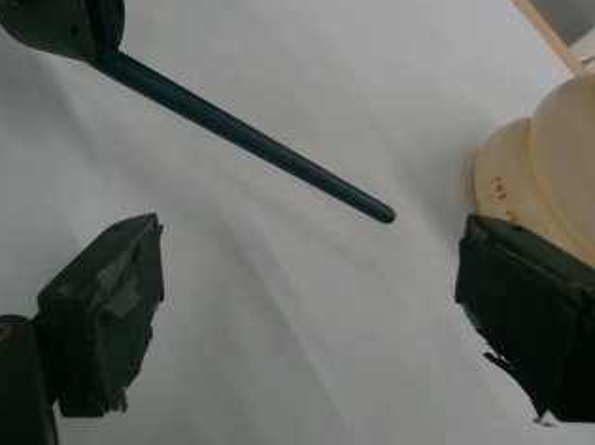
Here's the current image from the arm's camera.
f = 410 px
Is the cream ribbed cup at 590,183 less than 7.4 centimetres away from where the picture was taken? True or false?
False.
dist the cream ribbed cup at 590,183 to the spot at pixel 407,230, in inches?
Taking depth into account, the cream ribbed cup at 590,183 and the spot at pixel 407,230 are 2.7 inches apart.
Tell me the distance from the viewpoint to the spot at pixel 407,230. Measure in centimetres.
The spot at pixel 407,230 sits 18.8 centimetres from the camera.
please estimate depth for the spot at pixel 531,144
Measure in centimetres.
The spot at pixel 531,144 is at a depth of 19.3 centimetres.
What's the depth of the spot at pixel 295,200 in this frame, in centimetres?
In camera coordinates, the spot at pixel 295,200 has a depth of 16.9 centimetres.
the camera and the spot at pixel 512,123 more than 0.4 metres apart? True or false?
False.
